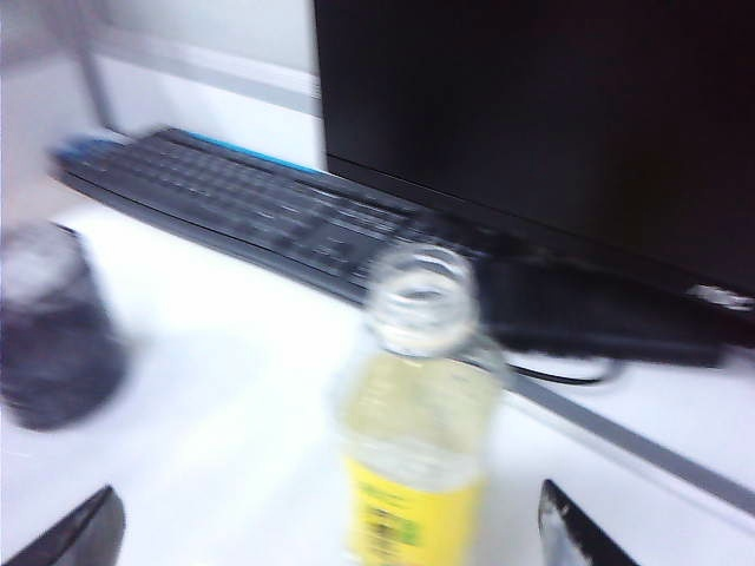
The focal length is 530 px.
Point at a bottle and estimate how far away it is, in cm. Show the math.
Location: (420, 394)
Edge pixels: (340, 394), (488, 424)
Apparent span = √((488 − 340)² + (424 − 394)²) = 151 px
True span ≈ 5.2 cm
Distance from the camera = focal length × true span / apparent span = 530 × 5.2 / 151 = 18.3 cm
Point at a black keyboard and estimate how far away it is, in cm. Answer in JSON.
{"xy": [315, 226], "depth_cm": 44.7}
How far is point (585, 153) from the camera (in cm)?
27.7
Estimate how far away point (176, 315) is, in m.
0.398
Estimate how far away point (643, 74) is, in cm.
24.0
